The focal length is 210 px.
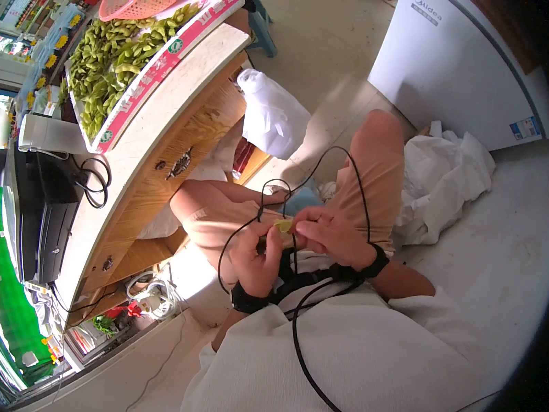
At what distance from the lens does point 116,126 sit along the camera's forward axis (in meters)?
0.272

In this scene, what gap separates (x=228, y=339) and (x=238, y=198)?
407 millimetres

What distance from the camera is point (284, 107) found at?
0.479 m

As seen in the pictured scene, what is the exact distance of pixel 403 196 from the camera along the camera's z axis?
61.7 centimetres

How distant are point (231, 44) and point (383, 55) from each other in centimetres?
78.3

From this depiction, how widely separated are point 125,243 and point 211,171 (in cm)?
54.9

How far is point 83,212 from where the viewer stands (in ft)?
1.108

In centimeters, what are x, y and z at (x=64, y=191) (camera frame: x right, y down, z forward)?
(-49.9, -2.7, 31.3)

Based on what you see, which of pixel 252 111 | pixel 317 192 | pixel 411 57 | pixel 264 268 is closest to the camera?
pixel 264 268

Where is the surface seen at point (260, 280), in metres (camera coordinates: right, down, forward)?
(-0.017, 0.107, 0.291)

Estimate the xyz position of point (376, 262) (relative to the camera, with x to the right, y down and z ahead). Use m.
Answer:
(0.162, 0.089, 0.295)

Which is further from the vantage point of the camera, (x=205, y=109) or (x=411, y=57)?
(x=411, y=57)

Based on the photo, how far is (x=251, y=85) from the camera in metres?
0.354

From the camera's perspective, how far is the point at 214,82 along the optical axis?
0.297 m

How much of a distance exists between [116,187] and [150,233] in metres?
0.692

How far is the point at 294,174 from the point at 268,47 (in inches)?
29.33

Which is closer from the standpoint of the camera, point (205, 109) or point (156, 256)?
point (205, 109)

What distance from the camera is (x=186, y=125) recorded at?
0.344 meters

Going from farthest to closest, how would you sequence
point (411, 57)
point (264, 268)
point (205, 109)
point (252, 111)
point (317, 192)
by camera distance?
point (317, 192)
point (411, 57)
point (252, 111)
point (205, 109)
point (264, 268)

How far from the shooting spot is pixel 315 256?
44.0cm

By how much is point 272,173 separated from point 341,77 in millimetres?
698

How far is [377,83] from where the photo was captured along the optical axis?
876 millimetres
